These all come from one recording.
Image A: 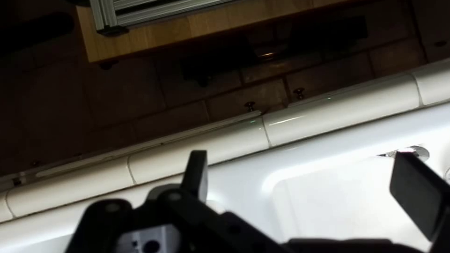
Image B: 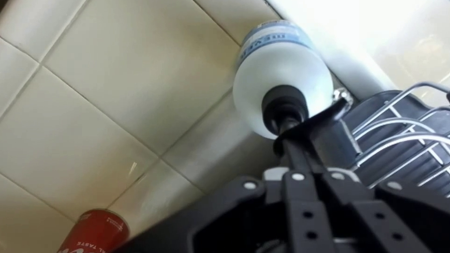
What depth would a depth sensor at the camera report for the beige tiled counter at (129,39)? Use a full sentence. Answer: The distance between the lens and the beige tiled counter at (129,39) is 33.0 centimeters.
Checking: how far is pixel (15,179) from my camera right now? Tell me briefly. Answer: The distance from the camera to pixel (15,179) is 41.2 centimeters.
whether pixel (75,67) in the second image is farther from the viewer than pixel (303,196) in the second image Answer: yep
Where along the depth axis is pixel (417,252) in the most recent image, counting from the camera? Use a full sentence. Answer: The depth of pixel (417,252) in the most recent image is 8.0 centimeters.
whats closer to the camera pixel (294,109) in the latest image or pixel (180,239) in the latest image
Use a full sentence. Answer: Out of pixel (294,109) in the latest image and pixel (180,239) in the latest image, closest to the camera is pixel (180,239) in the latest image.
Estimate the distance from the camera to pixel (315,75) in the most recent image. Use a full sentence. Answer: Seen from the camera, pixel (315,75) in the most recent image lies at a depth of 21.5 centimeters.
